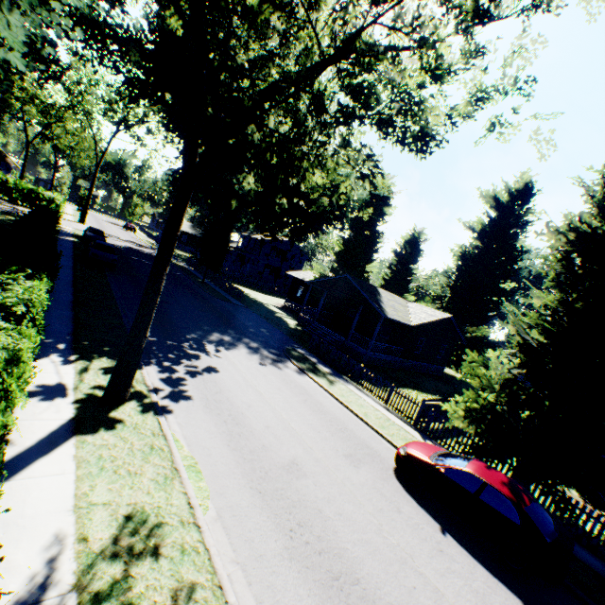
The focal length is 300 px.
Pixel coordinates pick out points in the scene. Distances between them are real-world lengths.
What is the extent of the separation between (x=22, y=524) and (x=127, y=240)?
2011 inches

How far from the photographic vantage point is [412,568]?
22.4 ft

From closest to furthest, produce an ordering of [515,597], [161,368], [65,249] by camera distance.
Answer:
1. [515,597]
2. [161,368]
3. [65,249]

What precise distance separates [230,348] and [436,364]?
25758mm

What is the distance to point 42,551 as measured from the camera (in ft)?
14.7

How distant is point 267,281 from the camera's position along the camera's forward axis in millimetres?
56781

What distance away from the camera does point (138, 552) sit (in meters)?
4.95

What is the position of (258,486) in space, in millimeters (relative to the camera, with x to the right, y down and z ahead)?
(-1093, 4570, 7520)

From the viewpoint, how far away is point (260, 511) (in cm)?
679

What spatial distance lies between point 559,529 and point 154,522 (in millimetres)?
10504

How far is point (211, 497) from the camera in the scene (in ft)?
21.9

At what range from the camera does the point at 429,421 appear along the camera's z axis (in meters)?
15.1

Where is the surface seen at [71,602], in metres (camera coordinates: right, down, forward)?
(-3.10, 4.03, 4.06)

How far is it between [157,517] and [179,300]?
62.4ft

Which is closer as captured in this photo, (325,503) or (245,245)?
(325,503)

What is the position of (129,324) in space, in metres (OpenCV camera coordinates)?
(-8.36, 1.07, 14.58)

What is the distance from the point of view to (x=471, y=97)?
6477 millimetres

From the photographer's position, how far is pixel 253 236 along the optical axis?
55594 millimetres

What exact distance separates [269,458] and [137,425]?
369cm

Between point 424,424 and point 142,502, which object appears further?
point 424,424

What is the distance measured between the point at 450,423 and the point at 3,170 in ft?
240

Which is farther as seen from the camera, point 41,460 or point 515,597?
point 515,597

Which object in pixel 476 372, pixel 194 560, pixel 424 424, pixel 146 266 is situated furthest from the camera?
pixel 146 266
